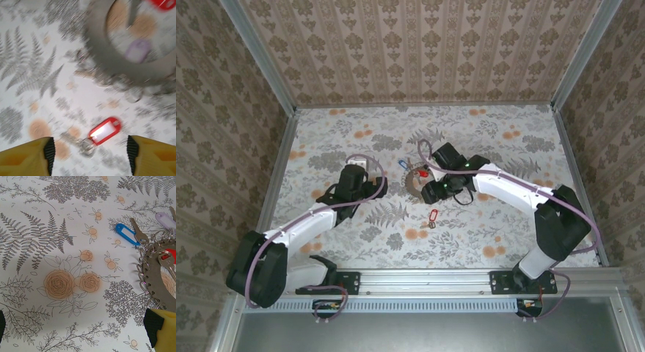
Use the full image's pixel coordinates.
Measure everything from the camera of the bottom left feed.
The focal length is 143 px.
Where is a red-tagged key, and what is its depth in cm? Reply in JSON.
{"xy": [175, 256], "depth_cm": 22.2}
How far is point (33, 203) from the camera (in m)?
0.232
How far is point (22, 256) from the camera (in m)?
0.195
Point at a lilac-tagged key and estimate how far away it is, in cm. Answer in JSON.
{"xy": [167, 219], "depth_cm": 25.5}
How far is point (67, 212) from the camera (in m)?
0.233
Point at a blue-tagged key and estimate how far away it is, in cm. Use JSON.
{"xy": [125, 233], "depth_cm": 23.1}
